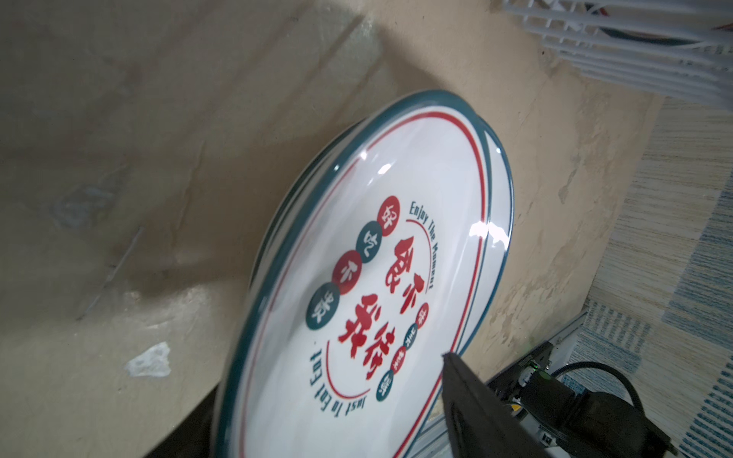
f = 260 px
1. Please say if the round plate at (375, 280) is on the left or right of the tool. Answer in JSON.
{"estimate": "right"}
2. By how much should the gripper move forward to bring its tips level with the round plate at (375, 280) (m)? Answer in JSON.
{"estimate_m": 0.051}
